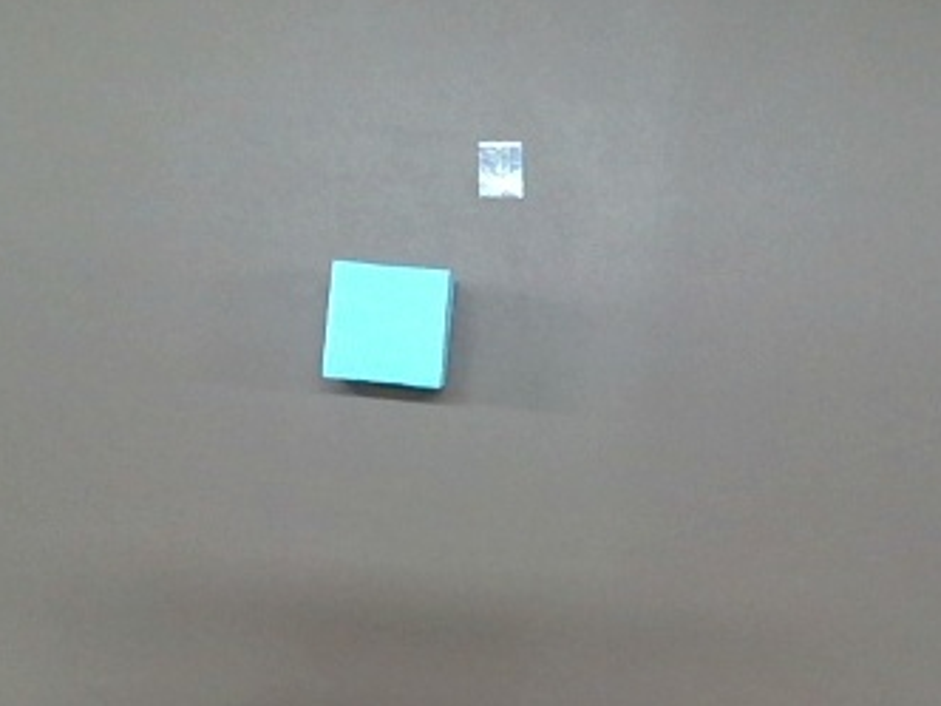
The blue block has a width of 6 cm.
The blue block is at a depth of 56 cm.
